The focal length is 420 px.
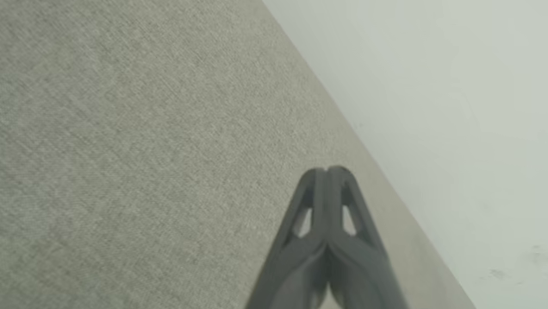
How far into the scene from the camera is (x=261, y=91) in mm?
327

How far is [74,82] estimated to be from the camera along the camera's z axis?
0.20m

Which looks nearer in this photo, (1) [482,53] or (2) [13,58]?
(2) [13,58]

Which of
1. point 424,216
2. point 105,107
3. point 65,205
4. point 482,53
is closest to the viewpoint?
point 65,205

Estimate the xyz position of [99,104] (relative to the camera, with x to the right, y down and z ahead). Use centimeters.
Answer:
(-7.7, -2.3, 20.5)

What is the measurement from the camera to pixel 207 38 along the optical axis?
0.29 meters

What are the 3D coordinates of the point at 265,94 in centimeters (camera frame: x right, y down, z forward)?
(-0.6, -4.6, 33.0)

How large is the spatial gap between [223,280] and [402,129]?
522 millimetres

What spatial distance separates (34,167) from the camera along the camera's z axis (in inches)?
6.80

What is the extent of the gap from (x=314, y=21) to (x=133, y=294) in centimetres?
49.8

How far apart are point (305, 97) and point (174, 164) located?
0.634ft

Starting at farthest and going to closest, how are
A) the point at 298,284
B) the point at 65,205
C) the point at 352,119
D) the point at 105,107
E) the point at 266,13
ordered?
1. the point at 352,119
2. the point at 266,13
3. the point at 105,107
4. the point at 65,205
5. the point at 298,284

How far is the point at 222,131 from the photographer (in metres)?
0.27

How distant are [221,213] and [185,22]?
128 millimetres

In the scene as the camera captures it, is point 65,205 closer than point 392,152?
Yes

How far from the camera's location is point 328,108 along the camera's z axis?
0.43 m

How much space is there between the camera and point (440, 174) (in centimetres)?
71.7

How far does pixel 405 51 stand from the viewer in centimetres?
59.4

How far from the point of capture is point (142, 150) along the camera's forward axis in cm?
21.4

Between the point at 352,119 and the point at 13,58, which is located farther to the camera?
the point at 352,119

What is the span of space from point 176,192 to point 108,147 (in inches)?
1.50

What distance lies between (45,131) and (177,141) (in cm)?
6.6

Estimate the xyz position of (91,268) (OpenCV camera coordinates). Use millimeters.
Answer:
(-69, 44, 175)
